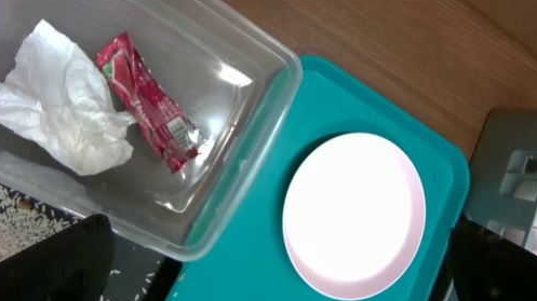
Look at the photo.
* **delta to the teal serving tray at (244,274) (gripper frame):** Left: 0.041 m / down: 0.246 m / forward: 0.184 m.
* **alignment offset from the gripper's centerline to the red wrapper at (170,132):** Left: 0.104 m / down: 0.087 m.
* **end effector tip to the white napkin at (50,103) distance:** 0.272 m.
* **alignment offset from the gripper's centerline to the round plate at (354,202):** Right: 0.084 m / down: 0.209 m.
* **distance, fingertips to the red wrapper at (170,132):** 0.248 m.
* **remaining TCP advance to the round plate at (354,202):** 0.255 m.
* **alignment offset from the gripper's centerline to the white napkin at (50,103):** Left: 0.191 m / down: 0.048 m.
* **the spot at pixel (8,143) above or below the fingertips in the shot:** Above.
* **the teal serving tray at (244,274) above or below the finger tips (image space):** Below.
